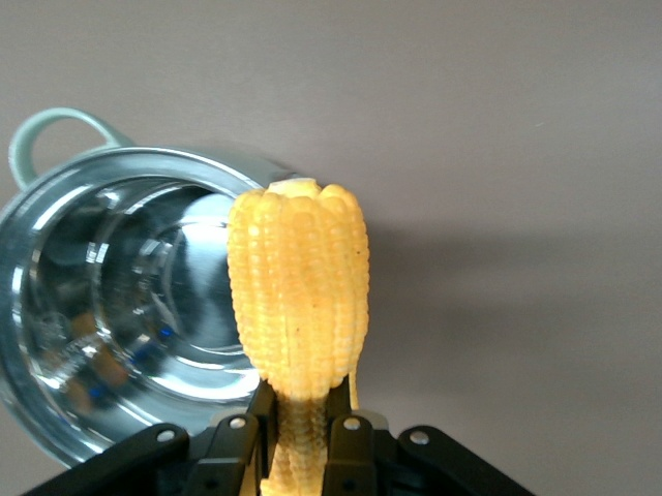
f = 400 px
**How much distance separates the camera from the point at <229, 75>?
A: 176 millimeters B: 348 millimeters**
B

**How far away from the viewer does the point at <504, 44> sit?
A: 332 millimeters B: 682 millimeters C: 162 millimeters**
A

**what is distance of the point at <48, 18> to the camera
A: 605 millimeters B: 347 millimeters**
B

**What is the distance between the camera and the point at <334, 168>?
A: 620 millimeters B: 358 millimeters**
B

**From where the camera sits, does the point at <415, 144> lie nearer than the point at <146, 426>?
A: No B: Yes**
A

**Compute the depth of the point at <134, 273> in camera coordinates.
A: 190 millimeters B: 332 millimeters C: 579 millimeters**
B

